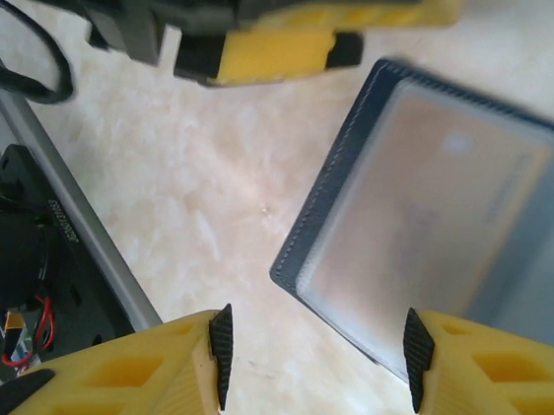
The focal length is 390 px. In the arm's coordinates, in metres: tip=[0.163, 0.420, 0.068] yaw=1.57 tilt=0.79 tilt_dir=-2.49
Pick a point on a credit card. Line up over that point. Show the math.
Credit card: pixel (439, 188)
Spot straight below the gripper: (401, 297)
Gap right in the image ≈ 0.016 m
Gap up in the image ≈ 0.039 m
Image right, in the arm's axes = (cos(yaw), sin(yaw)) = (cos(1.57), sin(1.57)) = (0.001, 1.000)
Image up, in the arm's axes = (-sin(yaw), cos(yaw)) = (-1.000, 0.001)
Move = gap right * image right + gap up * image up = 0.016 * (0.001, 1.000) + 0.039 * (-1.000, 0.001) = (-0.039, 0.016) m
Target = tip + move = (0.163, 0.420) + (-0.039, 0.016) = (0.124, 0.436) m
Distance to move = sqrt((-0.039)^2 + 0.016^2) = 0.042 m
Lined up already (within 0.02 m)? 0.042 >= 0.02, so no
